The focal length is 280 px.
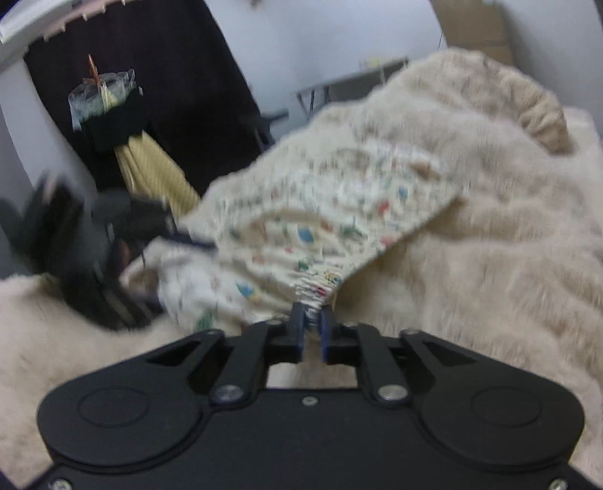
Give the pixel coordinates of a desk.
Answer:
[358,75]

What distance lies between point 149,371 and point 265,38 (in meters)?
3.243

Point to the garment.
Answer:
[339,211]

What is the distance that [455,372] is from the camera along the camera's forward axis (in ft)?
0.202

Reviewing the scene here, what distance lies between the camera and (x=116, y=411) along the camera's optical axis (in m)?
0.043

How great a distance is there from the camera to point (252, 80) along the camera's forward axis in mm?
2388

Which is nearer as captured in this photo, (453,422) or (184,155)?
(453,422)

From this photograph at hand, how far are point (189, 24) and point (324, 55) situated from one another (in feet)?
4.083

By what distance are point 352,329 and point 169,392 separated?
66 millimetres

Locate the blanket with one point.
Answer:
[509, 264]

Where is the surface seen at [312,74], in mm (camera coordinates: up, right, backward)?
(1655, 5, -2346)

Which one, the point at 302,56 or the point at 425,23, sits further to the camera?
the point at 302,56

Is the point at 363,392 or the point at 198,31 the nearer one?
the point at 363,392

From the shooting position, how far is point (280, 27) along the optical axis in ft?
7.054

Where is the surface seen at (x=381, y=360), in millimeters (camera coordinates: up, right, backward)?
(-32, 20, -73)

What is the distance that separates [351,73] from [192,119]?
1.382 metres

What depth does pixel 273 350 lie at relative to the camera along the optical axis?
0.089 m

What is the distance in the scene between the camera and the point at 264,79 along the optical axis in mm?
2460

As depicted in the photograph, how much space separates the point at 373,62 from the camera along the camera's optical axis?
186.9 centimetres

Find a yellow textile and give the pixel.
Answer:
(151,166)

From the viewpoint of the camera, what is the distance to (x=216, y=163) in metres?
1.942

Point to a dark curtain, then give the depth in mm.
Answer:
(181, 75), 1662 mm
